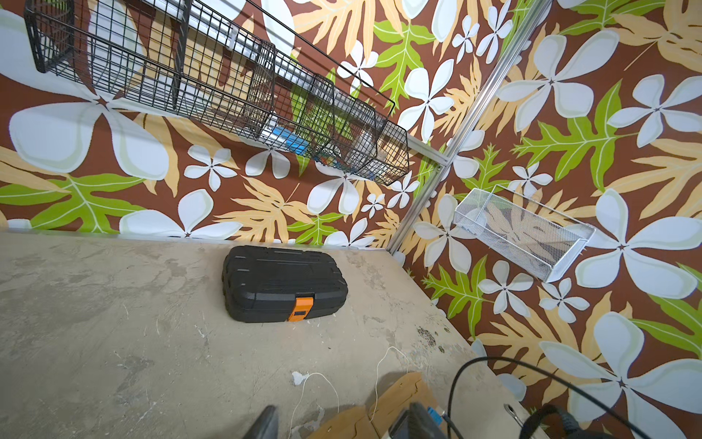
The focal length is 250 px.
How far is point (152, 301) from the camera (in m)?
0.369
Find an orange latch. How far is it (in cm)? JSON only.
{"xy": [303, 305], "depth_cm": 44.7}
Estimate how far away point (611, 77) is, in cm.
57.1
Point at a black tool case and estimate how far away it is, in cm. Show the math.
Pixel: (271, 279)
Opposite edges: (223, 284), (346, 284)
Apparent size = 346 - 223 = 123 px
True size ≈ 23.3 cm
Depth = focal length × true size / apparent size = 250 × 23.3 / 123 = 47.4 cm
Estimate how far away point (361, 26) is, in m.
0.487
